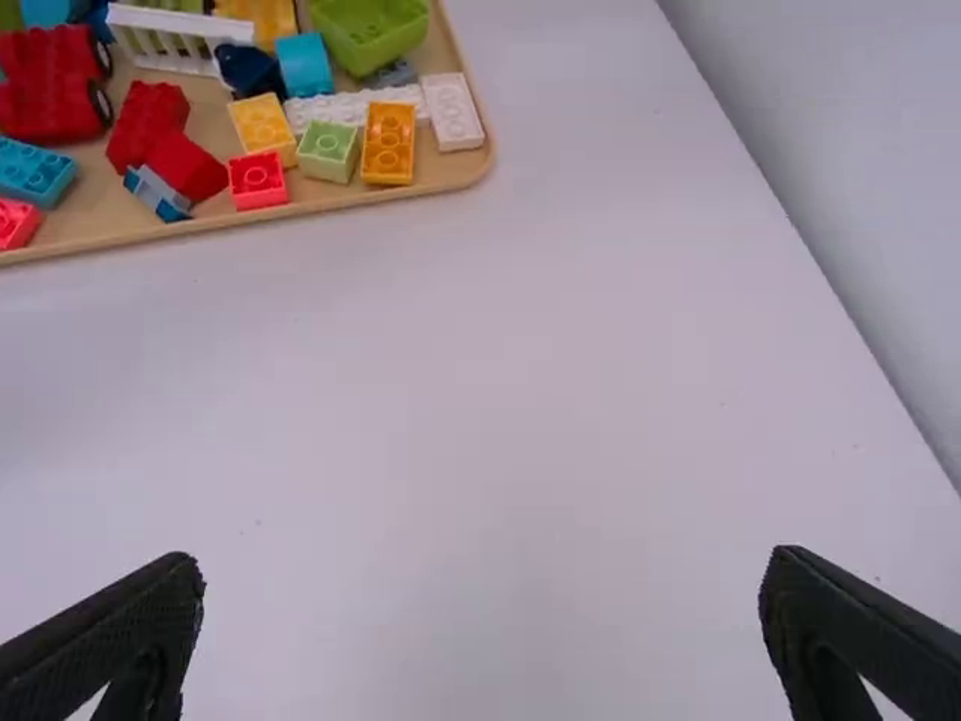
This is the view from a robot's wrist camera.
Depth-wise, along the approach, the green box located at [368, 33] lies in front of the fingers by 41 cm.
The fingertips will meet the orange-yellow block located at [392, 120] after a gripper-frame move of 6 cm to the left, 5 cm up and 36 cm forward.
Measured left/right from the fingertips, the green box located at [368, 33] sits 8 cm to the left.
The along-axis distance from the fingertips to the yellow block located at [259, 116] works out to 34 cm.
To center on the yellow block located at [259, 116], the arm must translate left.
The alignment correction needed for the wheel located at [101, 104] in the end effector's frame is 25 cm to the left and 6 cm up.
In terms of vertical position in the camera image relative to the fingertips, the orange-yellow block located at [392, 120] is further up.
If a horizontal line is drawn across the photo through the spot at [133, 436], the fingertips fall below it.
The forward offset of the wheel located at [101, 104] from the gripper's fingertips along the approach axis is 35 cm.
